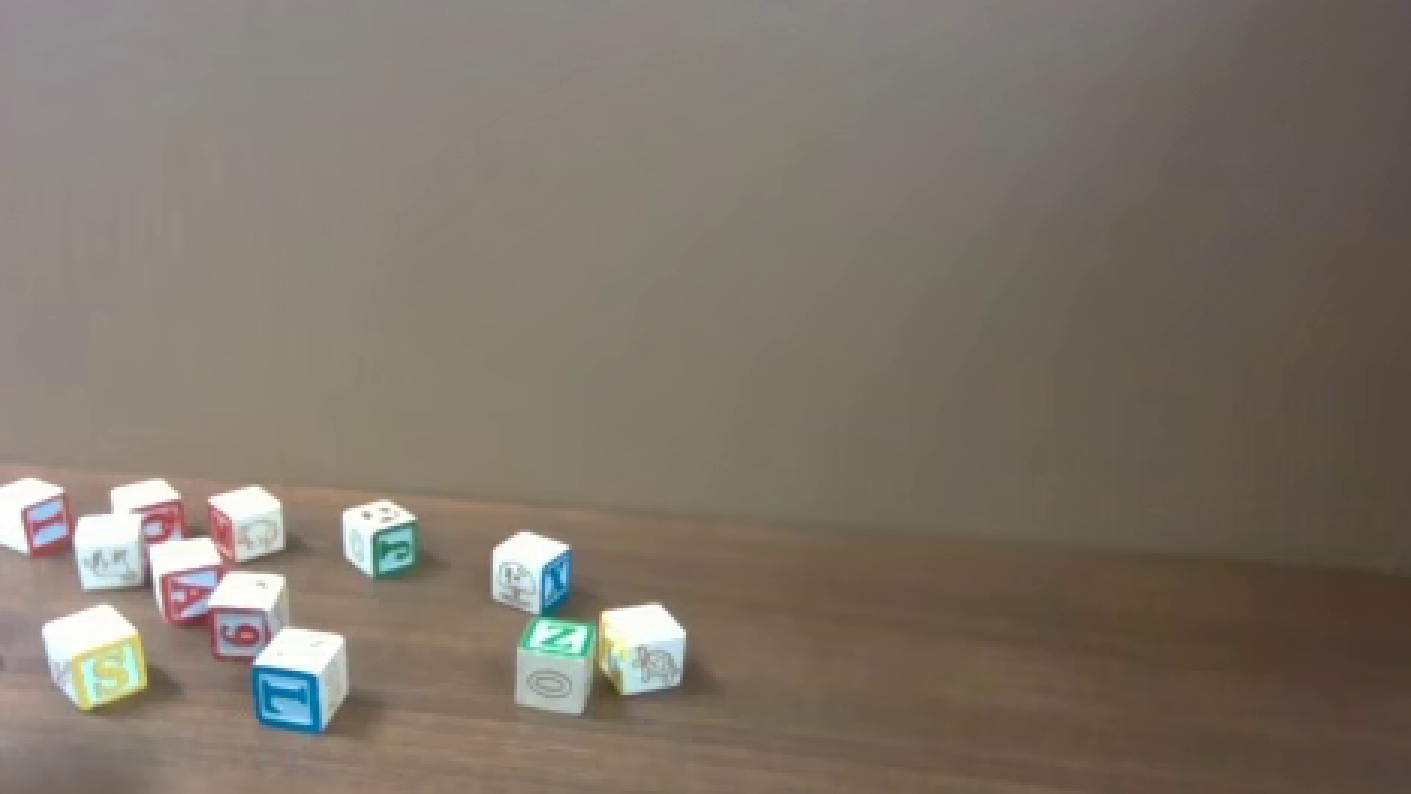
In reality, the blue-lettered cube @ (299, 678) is 3.9 centimetres wide.
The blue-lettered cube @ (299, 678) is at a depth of 40.4 centimetres.
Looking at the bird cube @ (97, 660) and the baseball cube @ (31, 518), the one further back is the baseball cube.
